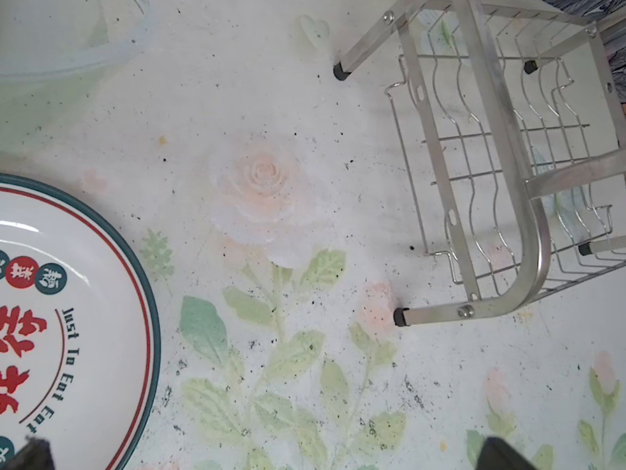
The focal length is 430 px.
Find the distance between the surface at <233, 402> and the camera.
31.4 centimeters
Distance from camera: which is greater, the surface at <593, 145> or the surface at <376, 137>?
The surface at <593, 145>
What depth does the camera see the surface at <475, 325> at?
45.7 centimeters
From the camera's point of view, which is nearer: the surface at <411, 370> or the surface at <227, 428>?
The surface at <227, 428>
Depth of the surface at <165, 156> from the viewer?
32.0 centimeters
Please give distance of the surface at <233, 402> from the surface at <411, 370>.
17.1 centimeters
